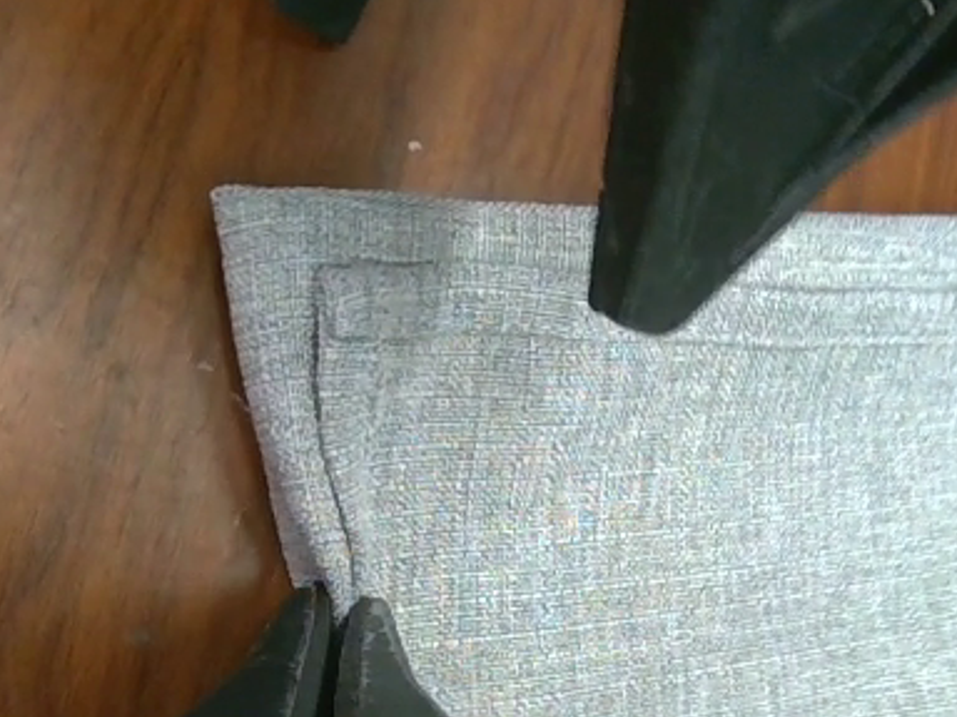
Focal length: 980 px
How much space is there between your fingertips and the cloth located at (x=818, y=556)? [cm]
9.6
